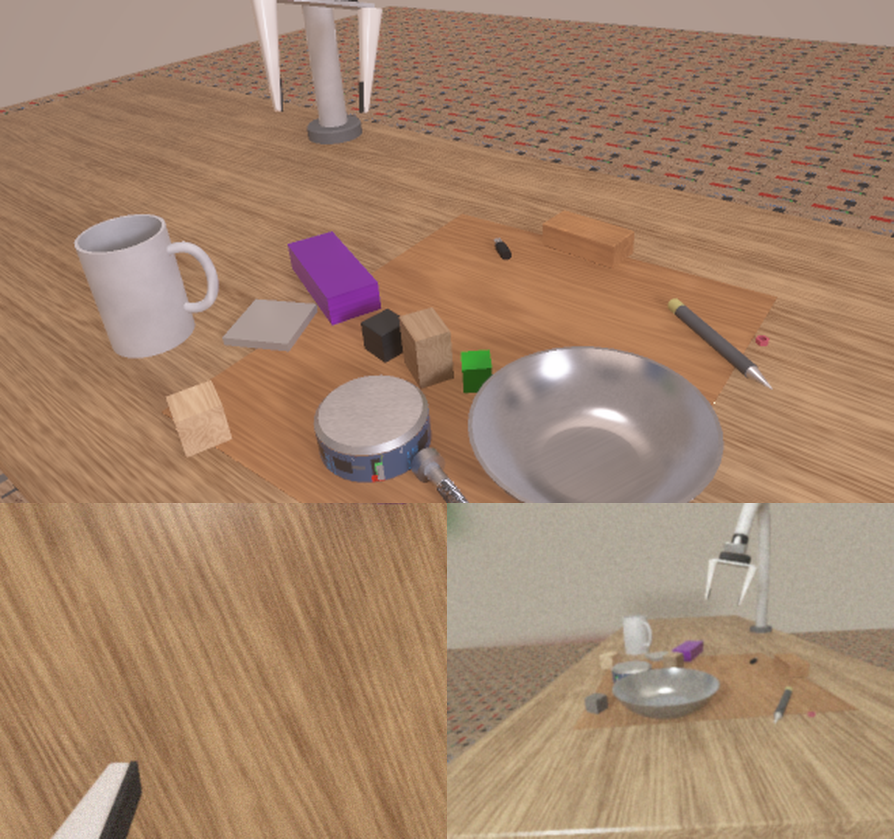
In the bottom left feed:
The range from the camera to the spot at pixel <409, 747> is 30.1 centimeters.
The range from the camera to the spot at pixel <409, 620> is 28.9 centimeters.
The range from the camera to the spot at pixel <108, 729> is 27.7 centimeters.
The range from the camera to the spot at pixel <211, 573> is 27.1 centimeters.
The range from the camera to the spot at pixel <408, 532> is 28.0 centimeters.
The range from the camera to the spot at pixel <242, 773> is 29.0 centimeters.
